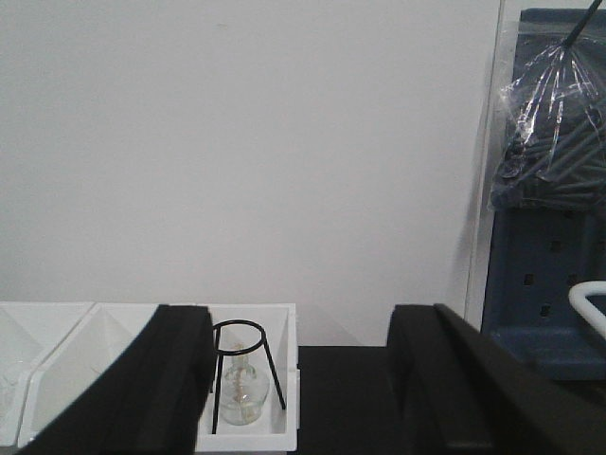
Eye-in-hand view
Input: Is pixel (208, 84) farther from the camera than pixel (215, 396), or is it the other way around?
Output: pixel (208, 84)
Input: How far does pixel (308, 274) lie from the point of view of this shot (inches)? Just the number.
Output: 31.3
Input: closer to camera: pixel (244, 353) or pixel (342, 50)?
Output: pixel (244, 353)
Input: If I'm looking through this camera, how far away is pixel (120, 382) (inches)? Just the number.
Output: 3.4
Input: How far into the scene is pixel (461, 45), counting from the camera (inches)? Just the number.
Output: 27.1
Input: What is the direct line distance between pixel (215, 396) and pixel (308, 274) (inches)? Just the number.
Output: 10.7
